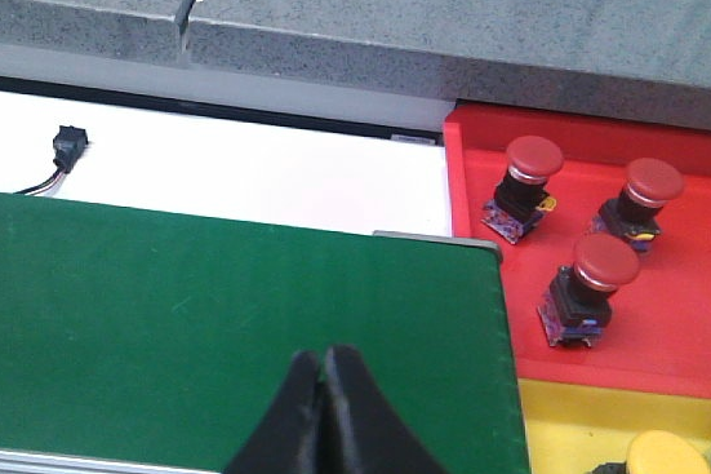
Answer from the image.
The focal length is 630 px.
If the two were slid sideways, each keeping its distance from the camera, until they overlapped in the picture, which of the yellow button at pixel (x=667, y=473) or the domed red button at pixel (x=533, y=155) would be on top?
The yellow button

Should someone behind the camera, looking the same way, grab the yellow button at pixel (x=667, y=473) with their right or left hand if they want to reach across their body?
Left

